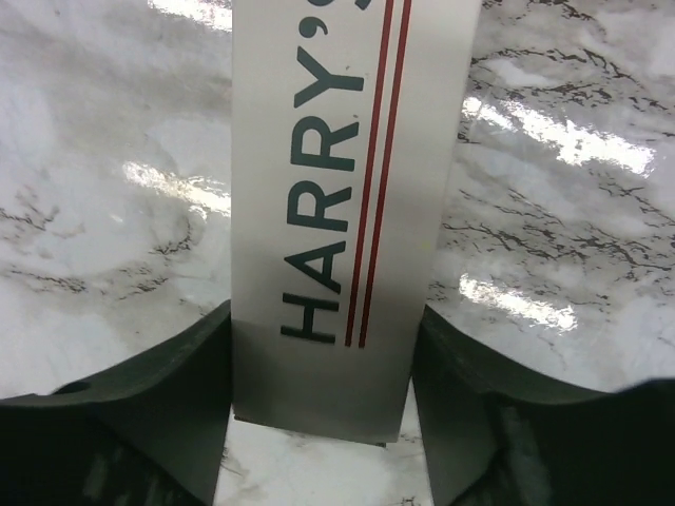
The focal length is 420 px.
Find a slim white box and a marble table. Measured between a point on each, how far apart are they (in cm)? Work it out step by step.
Slim white box: at (338, 211), depth ≈ 10.8 cm
Marble table: at (559, 211), depth ≈ 13.5 cm
Gap across the image ≈ 7.2 cm
Depth gap = 13.5 − 10.8 = 2.7 cm
Total distance = √(gap across the image² + depth gap²) = √(7.2² + 2.7²) = 7.7 cm
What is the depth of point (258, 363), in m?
0.12
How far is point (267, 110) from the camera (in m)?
0.10
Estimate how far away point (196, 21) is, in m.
0.13
